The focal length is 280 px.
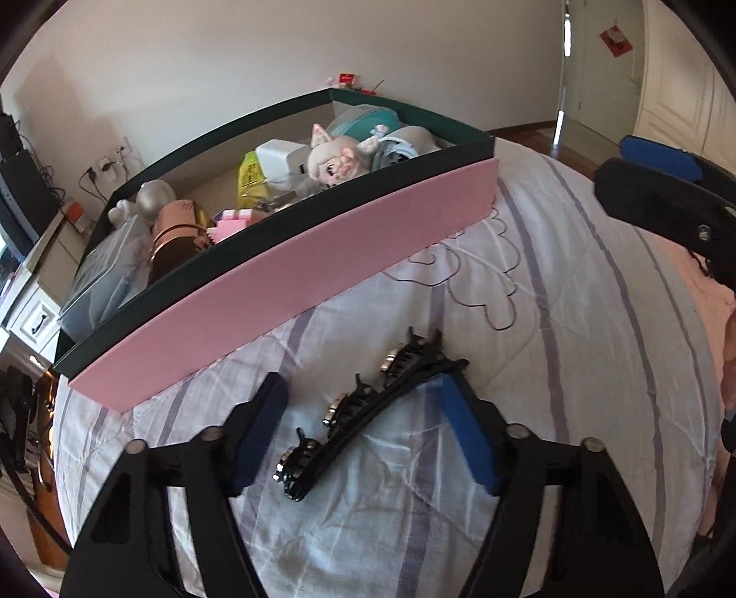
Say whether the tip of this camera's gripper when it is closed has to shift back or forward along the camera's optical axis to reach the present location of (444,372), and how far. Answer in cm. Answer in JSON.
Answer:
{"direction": "back", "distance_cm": 2.0}

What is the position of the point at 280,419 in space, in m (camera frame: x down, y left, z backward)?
(0.050, 0.035, -0.111)

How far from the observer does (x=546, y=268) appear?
0.138 meters

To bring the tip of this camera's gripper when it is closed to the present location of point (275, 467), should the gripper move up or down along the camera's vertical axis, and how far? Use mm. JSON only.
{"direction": "down", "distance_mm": 33}

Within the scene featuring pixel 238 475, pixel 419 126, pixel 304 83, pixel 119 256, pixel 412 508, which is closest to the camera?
pixel 238 475

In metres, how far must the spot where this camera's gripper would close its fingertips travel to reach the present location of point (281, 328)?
0.047

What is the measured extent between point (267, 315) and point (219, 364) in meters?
0.038

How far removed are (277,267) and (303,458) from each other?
0.079 metres

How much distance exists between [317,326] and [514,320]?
98mm

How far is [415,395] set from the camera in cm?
11.2

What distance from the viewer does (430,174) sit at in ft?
0.410

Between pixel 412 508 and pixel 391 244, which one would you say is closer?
pixel 412 508

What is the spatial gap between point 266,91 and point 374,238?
1250 mm

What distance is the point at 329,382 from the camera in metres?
0.120

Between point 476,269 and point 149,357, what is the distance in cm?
17.6

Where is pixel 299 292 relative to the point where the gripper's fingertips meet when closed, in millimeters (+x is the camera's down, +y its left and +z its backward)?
(-40, 30, -4)

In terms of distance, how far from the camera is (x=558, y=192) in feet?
0.587

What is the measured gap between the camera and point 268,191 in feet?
0.615

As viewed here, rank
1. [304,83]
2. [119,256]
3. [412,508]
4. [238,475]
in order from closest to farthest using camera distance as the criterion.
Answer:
[238,475], [412,508], [119,256], [304,83]

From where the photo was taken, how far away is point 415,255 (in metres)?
0.159

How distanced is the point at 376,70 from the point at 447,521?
1.607m

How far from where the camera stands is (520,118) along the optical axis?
179.3cm

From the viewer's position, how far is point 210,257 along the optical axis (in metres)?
0.099

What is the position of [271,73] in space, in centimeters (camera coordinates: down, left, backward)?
(-97.7, 38.5, -86.9)

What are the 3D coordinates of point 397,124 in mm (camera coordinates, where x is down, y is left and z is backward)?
(-128, -26, -174)

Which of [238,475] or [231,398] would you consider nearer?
[238,475]

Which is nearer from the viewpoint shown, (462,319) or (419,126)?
(462,319)
